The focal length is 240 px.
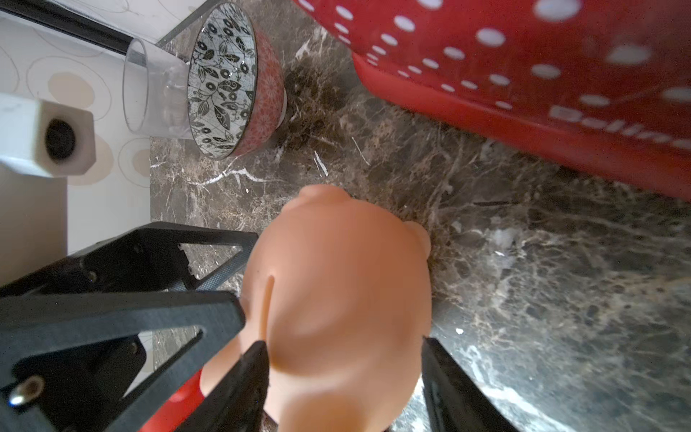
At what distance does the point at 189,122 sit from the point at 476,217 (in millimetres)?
283

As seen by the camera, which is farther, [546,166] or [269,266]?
[546,166]

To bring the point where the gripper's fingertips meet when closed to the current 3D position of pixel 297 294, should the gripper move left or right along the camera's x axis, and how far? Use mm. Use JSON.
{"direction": "left", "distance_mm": 19}

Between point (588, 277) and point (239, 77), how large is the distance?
307 mm

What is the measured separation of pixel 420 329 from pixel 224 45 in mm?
275

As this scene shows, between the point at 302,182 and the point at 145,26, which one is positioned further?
the point at 145,26

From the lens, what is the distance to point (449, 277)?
154 millimetres

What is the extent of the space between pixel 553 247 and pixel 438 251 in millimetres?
58

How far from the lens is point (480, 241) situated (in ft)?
0.47

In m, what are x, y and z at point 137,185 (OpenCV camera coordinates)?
(-0.461, -0.060, 0.537)

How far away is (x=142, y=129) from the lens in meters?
0.23

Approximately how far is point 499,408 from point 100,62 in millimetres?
761

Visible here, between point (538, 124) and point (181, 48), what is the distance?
19.52 inches

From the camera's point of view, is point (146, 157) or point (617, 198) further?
point (146, 157)

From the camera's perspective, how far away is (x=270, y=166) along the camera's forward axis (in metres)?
0.26

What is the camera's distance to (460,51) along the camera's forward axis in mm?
69

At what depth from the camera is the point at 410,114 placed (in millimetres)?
166

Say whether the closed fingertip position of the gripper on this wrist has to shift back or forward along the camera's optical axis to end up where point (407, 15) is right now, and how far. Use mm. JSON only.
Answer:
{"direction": "back", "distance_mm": 32}

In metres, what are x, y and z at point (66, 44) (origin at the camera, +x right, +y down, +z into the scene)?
(-0.504, -0.288, 0.437)

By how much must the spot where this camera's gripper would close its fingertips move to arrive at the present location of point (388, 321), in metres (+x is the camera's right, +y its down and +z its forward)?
(0.017, -0.011, 0.001)

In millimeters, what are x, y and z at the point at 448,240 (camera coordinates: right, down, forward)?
(66, 15, 153)

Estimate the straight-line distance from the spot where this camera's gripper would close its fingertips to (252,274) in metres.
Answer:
0.05

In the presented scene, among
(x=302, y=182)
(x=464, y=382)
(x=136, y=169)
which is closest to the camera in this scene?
(x=464, y=382)

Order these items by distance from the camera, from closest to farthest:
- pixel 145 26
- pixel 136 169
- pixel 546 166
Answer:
pixel 546 166 → pixel 145 26 → pixel 136 169

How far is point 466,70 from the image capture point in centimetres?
8.0

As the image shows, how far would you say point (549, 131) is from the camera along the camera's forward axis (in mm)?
93

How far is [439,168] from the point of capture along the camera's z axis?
0.15m
